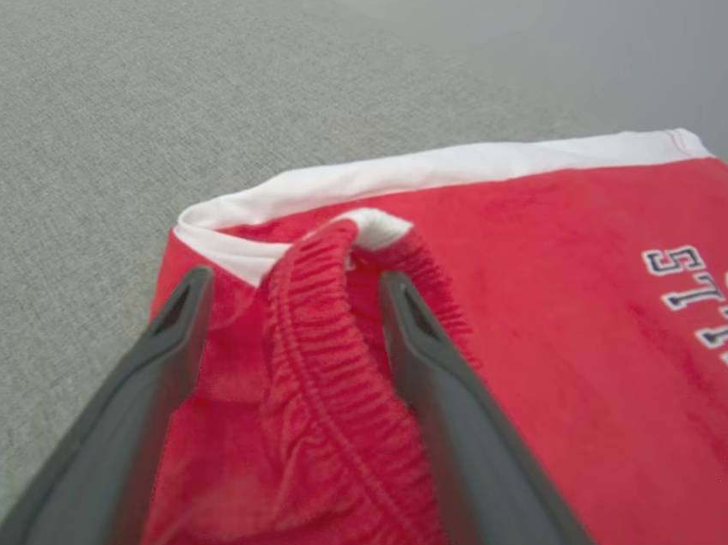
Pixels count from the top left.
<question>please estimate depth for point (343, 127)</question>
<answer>19.4 cm</answer>
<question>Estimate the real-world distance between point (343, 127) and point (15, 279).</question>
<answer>14.4 cm</answer>
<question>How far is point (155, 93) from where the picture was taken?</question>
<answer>19.0 cm</answer>
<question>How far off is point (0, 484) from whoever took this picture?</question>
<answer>9.3 cm</answer>
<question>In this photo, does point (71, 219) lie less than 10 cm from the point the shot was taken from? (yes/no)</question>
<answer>no</answer>
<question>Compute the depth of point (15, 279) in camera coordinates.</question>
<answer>12.3 cm</answer>
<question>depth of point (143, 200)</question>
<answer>14.9 cm</answer>
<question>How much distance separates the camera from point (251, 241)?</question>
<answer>13.3 cm</answer>
